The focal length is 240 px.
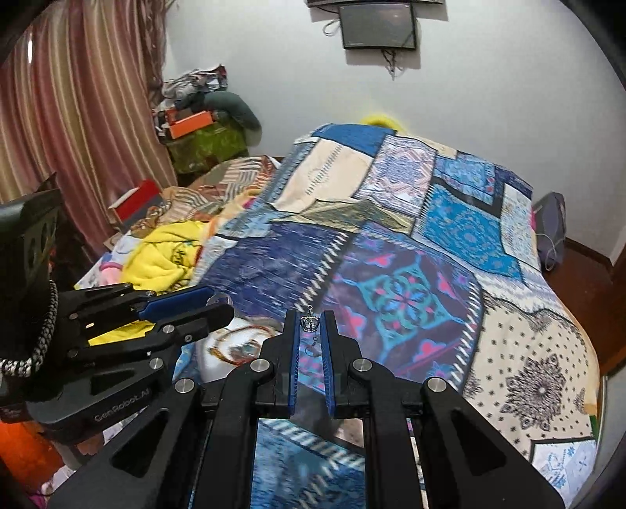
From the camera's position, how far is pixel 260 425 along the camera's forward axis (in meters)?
0.18

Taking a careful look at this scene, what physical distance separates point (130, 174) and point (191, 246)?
145.5 centimetres

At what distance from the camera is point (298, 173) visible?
1.938ft

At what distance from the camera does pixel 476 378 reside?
0.19 m

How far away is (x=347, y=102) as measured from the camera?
1199 millimetres

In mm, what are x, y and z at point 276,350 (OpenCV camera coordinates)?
(-11, 35, 87)

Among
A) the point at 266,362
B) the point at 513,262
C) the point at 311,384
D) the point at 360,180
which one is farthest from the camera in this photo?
the point at 360,180

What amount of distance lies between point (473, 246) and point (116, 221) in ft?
4.71

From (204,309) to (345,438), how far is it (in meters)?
0.17

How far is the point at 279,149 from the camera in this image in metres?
1.65

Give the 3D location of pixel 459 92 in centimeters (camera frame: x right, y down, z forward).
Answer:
(81.1, -86.8, 84.2)

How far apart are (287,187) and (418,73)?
3.519 ft

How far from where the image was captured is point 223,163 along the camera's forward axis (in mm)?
1123

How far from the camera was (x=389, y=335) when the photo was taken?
0.801ft

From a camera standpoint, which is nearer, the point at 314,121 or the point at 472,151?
the point at 472,151

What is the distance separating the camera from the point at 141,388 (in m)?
0.07

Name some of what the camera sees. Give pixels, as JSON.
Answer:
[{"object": "wall screen", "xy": [377, 26]}, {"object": "small silver crown-shaped charm", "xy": [310, 321]}]

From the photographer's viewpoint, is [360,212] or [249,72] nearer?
[360,212]
